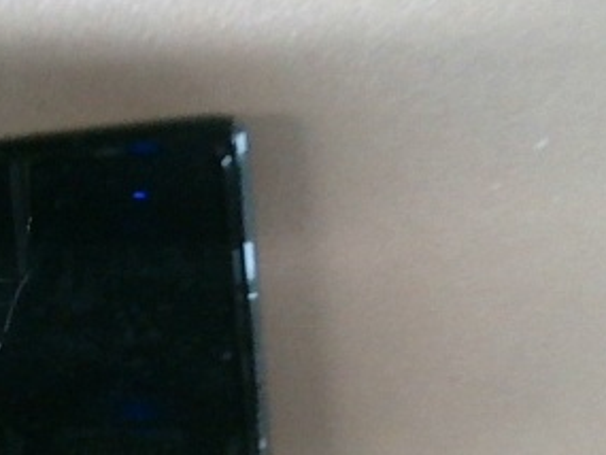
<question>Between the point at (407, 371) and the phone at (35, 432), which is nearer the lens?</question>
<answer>The phone at (35, 432) is closest.</answer>
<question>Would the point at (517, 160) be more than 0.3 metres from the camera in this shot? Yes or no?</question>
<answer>no</answer>
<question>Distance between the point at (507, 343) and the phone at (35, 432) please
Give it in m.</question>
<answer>Approximately 0.079 metres.</answer>
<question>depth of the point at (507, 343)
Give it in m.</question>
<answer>The camera is 0.143 metres from the point at (507, 343).</answer>
